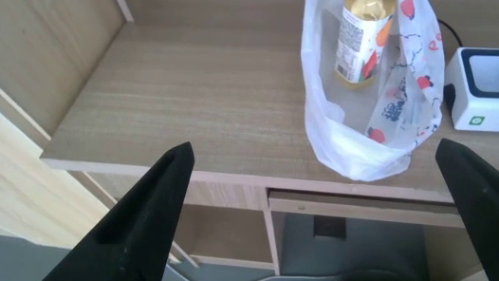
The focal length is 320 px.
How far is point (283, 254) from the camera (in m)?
1.066
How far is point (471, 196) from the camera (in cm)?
10.6
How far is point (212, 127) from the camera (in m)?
0.465
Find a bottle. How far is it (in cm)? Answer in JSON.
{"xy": [370, 4], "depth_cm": 39.9}
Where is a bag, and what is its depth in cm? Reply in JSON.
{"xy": [370, 122], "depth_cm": 46.0}
